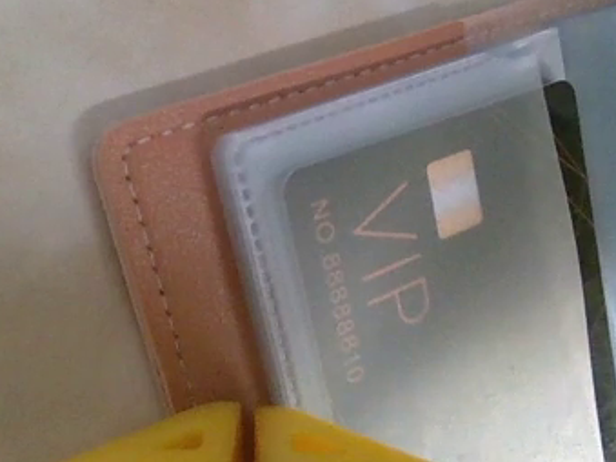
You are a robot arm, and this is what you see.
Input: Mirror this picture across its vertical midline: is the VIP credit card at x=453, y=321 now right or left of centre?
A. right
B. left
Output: B
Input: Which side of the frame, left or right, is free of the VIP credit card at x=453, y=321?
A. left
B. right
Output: A
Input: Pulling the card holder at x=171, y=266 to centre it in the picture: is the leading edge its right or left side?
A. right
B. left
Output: A
